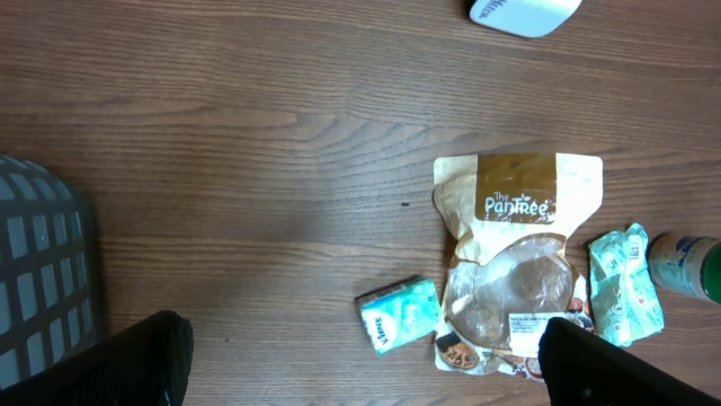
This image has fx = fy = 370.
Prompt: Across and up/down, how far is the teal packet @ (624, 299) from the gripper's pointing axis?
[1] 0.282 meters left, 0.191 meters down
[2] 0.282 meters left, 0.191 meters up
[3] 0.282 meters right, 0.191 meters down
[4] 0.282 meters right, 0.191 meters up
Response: [3] 0.282 meters right, 0.191 meters down

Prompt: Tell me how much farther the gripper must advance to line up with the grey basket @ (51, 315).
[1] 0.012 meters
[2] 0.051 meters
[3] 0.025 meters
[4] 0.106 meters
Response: [4] 0.106 meters

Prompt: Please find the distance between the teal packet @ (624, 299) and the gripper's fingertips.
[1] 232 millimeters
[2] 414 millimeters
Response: [2] 414 millimeters

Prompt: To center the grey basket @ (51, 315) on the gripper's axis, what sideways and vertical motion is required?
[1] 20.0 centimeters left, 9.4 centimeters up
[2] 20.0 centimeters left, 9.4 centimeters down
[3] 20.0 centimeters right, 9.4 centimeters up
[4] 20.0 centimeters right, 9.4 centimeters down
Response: [2] 20.0 centimeters left, 9.4 centimeters down

